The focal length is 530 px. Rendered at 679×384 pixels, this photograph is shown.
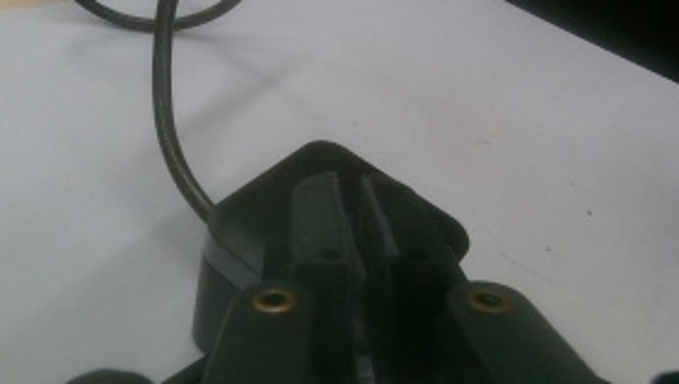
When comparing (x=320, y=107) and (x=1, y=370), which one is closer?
(x=1, y=370)

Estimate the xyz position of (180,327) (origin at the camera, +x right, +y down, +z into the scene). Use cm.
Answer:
(-5.3, 4.5, 17.2)

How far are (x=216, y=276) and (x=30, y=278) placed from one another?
77mm

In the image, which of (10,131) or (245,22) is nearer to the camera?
(10,131)

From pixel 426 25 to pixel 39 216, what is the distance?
1.006ft

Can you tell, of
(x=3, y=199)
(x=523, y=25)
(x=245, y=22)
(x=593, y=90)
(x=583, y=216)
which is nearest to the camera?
(x=3, y=199)

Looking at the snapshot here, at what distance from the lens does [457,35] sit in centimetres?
40.1

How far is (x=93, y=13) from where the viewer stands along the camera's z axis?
0.28 meters

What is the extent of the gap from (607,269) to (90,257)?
22.6 centimetres

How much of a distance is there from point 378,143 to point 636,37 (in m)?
0.36

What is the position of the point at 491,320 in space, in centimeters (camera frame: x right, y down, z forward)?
(2.0, 1.7, 7.0)

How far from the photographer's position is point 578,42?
1.488 ft

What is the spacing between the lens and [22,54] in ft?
0.81

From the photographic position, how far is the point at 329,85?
11.94 inches

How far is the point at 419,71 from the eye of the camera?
344mm

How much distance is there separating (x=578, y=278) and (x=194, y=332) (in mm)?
173

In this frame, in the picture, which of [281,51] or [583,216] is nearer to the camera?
[583,216]

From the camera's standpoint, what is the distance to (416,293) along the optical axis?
0.256ft

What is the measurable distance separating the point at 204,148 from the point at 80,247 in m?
0.07

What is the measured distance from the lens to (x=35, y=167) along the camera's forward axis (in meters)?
0.20

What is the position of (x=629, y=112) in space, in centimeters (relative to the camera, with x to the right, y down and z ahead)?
(20.1, -5.6, 38.1)

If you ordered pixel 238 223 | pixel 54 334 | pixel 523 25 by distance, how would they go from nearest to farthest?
pixel 238 223
pixel 54 334
pixel 523 25

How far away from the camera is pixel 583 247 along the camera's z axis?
261mm
